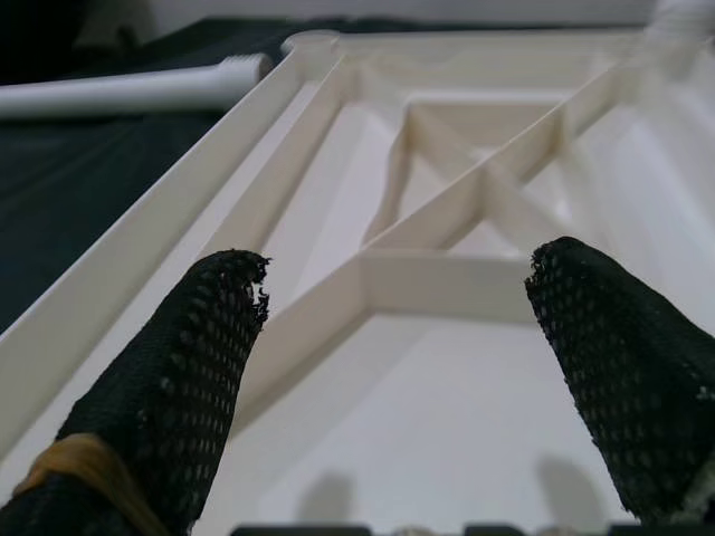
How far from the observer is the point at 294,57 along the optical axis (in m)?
0.393

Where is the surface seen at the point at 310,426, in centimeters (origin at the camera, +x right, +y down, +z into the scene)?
(-1.7, 5.8, 16.1)

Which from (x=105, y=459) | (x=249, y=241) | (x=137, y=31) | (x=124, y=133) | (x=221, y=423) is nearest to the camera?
(x=105, y=459)

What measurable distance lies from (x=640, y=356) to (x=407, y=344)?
12.3cm

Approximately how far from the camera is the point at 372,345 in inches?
7.37

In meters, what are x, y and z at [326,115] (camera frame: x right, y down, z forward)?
(-0.024, -0.112, 0.343)

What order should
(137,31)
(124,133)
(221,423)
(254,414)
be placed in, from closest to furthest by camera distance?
(221,423)
(254,414)
(124,133)
(137,31)

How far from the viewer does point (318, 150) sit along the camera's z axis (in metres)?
0.319

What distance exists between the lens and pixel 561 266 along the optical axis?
0.090 meters

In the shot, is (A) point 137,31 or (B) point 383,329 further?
(A) point 137,31

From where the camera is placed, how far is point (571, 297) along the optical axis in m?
0.086

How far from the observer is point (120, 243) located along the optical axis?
8.14 inches

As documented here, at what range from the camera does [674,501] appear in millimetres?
62

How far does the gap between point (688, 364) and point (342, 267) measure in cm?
13.0

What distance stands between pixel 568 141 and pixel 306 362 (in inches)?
8.69

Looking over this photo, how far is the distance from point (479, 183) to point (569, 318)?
162 millimetres

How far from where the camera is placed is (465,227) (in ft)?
0.788

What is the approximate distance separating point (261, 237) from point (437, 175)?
0.113 meters

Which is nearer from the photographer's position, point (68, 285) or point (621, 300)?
point (621, 300)

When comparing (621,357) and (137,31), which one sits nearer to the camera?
(621,357)

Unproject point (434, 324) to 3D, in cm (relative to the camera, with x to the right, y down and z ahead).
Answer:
(3.2, 2.6, 19.3)

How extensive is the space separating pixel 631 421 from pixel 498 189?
17.9 cm

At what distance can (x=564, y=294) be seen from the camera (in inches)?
3.48
